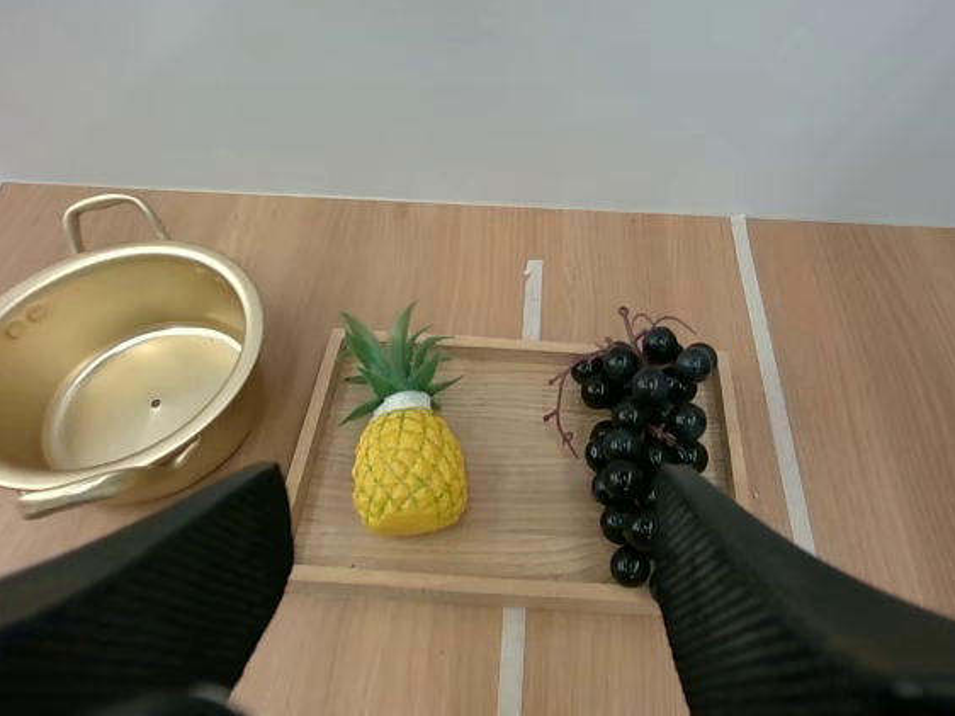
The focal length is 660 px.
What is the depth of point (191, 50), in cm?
43.7
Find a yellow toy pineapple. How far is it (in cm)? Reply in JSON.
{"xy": [408, 468], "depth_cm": 32.9}
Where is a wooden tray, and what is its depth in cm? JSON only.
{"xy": [525, 545], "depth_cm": 36.5}
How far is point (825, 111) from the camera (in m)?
0.459
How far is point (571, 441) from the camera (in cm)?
40.4
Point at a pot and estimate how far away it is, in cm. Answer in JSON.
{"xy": [128, 342], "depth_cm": 42.7}
